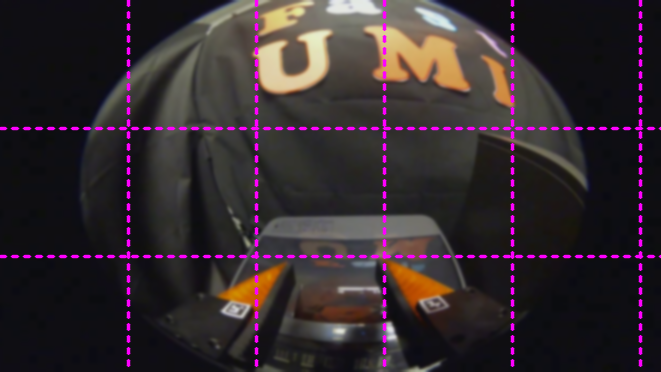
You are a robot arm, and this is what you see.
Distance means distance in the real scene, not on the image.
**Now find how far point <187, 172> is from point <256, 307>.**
Just about 723mm.

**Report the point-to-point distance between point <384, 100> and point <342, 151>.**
Looks like 255mm.

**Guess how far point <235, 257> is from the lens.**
I'd say 763mm.

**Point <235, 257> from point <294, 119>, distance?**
825mm or so.

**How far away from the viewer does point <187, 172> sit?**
That's 534mm.

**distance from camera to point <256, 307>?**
It's 72mm away.

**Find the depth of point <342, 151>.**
The depth is 607mm.

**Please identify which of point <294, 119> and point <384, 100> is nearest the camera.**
Point <384, 100> is closer.

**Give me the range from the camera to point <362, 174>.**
Depth: 632mm.

